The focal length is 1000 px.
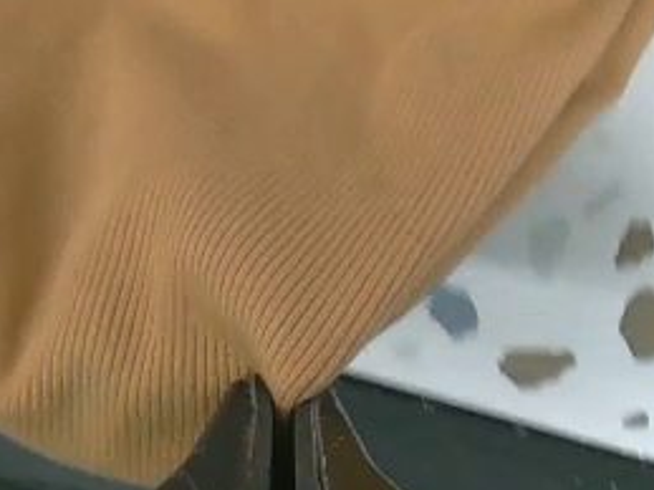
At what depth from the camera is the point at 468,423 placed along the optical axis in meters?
0.27

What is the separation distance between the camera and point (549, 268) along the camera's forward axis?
0.843 ft

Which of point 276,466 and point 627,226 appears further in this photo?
point 627,226

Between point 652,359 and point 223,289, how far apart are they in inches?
6.00

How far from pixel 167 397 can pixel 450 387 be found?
0.449ft

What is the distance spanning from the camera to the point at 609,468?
262mm

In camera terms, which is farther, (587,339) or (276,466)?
(587,339)

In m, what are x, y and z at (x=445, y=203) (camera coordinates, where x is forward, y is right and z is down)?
(0.158, 0.019, -0.006)

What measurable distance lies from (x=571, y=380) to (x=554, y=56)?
0.300 ft

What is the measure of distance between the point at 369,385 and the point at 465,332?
0.101 ft

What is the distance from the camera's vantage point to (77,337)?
0.15 meters

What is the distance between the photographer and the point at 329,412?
128 mm

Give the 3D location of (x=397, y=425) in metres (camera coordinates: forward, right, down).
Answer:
(0.273, 0.019, 0.050)

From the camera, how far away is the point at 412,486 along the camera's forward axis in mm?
275

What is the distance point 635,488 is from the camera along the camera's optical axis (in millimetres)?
262

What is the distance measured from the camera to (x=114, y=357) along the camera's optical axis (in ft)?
0.48

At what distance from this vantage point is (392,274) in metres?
0.15

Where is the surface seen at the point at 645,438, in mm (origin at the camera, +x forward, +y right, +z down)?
(259, 83, 51)

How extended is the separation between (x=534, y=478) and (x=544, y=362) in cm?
3.2
